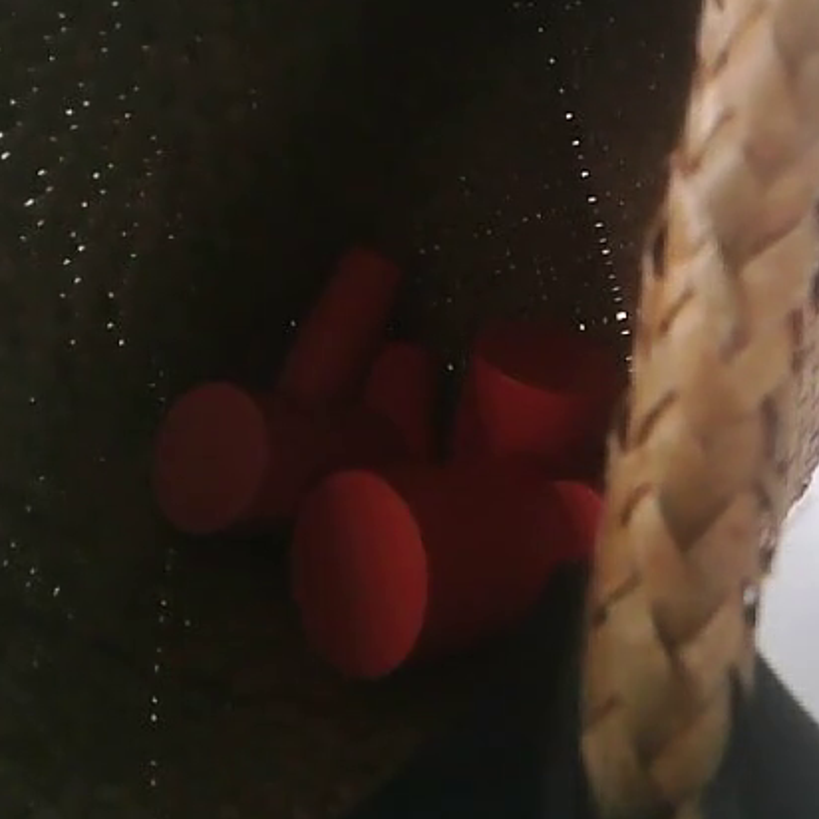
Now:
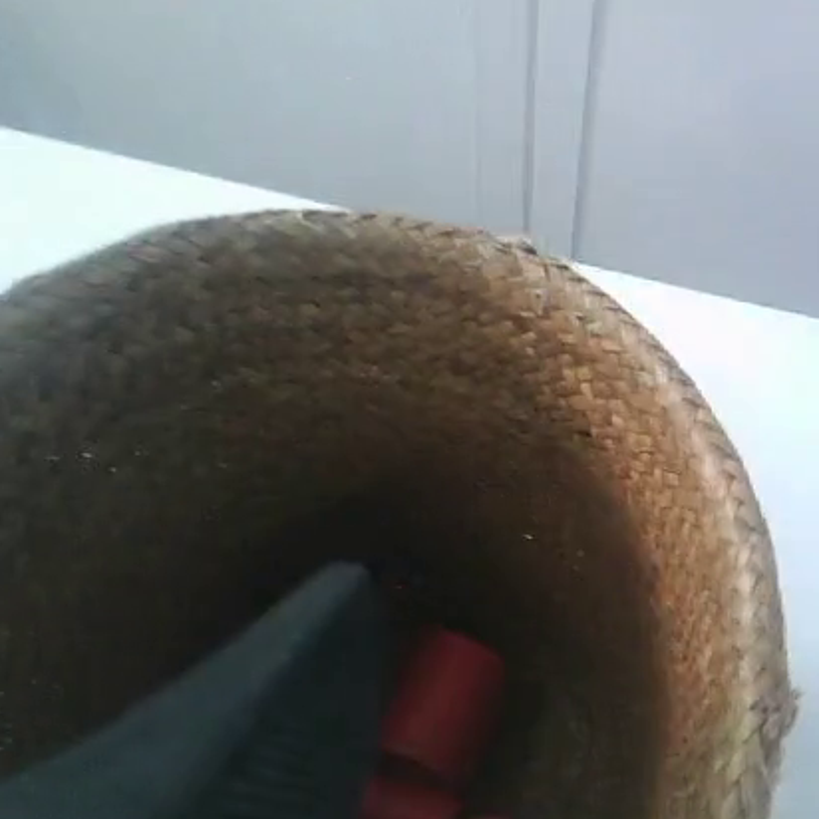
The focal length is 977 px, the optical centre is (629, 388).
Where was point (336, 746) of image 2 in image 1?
on the gripper
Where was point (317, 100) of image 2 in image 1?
out of view
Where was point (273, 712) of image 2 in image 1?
on the gripper
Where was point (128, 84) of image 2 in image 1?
out of view
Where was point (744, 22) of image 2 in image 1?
out of view
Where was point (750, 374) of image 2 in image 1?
out of view
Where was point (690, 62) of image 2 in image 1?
out of view
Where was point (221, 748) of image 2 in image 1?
on the gripper
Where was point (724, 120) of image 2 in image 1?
out of view
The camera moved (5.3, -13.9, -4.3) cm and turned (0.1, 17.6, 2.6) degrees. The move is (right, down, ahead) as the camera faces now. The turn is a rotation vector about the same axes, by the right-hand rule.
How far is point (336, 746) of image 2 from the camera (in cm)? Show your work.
Same point in image 1: it moves with the camera, so can't triangulate
Depth by eye ≈ 7.8 cm
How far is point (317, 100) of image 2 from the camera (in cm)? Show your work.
Same point in image 1: out of view, so can't triangulate
Depth by eye ≈ 90.3 cm
